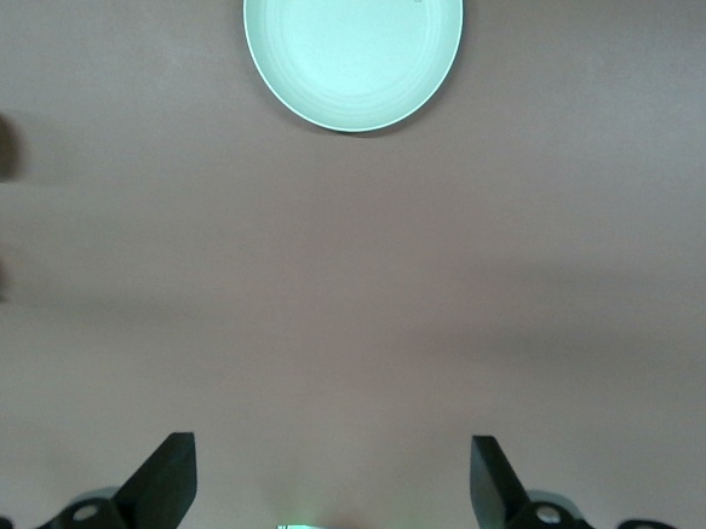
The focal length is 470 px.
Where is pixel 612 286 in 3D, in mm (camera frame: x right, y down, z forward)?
(321, 27, 566)

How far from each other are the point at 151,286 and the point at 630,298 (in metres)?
0.600

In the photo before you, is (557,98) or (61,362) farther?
(61,362)

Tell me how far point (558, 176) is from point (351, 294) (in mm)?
283

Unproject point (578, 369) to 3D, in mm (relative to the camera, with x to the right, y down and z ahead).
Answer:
(293, 137, 595)

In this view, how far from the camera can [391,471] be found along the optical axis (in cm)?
64.6

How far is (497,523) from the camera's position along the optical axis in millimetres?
116

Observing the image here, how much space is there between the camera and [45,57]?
1.762 feet

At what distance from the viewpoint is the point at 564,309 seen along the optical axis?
577 mm

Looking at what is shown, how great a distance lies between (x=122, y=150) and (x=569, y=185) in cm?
52.5

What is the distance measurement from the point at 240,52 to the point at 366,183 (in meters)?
0.199

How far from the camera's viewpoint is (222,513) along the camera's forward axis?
0.678 meters

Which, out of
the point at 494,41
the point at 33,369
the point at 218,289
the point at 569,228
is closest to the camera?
the point at 494,41

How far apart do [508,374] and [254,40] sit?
499 mm

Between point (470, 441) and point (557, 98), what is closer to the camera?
point (557, 98)

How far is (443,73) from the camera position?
1.652 feet

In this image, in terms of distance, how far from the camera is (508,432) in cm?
62.2

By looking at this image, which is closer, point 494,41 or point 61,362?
point 494,41

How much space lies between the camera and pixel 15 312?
24.27 inches

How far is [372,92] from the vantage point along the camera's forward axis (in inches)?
20.60

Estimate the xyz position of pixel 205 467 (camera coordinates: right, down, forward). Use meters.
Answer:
(-0.209, 0.288, 0.661)

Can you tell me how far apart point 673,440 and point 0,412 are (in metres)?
0.926

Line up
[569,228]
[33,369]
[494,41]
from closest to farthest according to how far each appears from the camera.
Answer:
[494,41]
[569,228]
[33,369]
